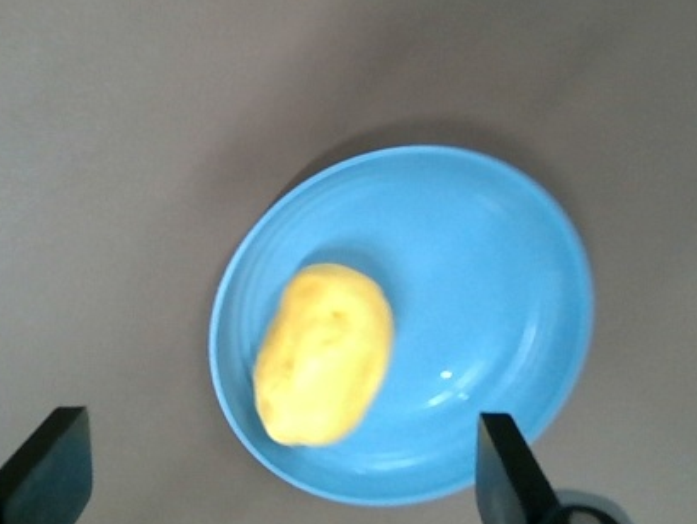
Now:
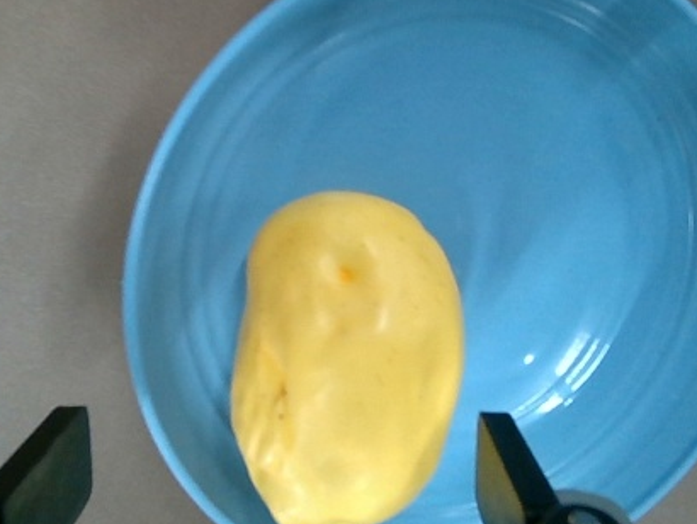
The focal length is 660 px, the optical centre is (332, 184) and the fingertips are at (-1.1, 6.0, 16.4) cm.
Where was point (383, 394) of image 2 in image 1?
[341, 378]
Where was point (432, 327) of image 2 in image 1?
[373, 350]
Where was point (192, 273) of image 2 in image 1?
[252, 280]
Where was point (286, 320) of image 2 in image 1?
[300, 329]
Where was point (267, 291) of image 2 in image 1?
[292, 312]
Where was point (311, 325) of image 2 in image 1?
[312, 335]
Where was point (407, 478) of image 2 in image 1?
[342, 425]
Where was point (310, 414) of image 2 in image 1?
[302, 379]
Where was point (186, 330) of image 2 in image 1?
[238, 316]
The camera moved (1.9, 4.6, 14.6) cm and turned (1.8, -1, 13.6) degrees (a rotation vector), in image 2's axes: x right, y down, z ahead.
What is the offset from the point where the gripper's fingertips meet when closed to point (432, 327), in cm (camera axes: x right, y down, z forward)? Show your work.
In image 1: (373, 350)
Lens distortion: small, but there's too little parallax to triangulate reliably
Estimated depth: about 16.5 cm
Right of the camera = (x - centre x) * depth / focal length = (432 - 332) * 16.5 / 660 = 2.5 cm
Down from the camera = (y - centre y) * depth / focal length = (327 - 184) * 16.5 / 660 = 3.6 cm
From the fingertips = (right, down, depth) - fingertips = (2.5, 3.6, 16.5) - (-1.1, 6.0, 16.4) = (3.6, -2.4, 0.1) cm
Would closing now pinch that exact spot? no
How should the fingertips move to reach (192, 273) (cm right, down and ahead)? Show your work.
In image 1: (252, 280)
Lens distortion: small
With the camera's turn undone = (252, 280) rotated by (-1.8, 1, -13.6) degrees = (290, 316)
Disparity in x = 290 - 192 = 98 px
Pixels from centre = 290 - 332 = -42 px
Depth = (focal length * move right - pixels from centre * move ahead) / disparity = (660 * 1.9 - (-42) * 14.6) / 98 = (1254 - (-613.2)) / 98 = 1867.2 / 98 = 19.1 cm
Right of the camera = (x - centre x) * depth / focal length = (192 - 332) * 19.1 / 660 = -4.1 cm
Down from the camera = (y - centre y) * depth / focal length = (273 - 184) * 19.1 / 660 = 2.6 cm
From the fingertips = (right, down, depth) - fingertips = (-4.1, 2.6, 19.1) - (-1.1, 6.0, 16.4) = (-3.0, -3.4, 2.7) cm
Would closing now pinch that exact spot? no
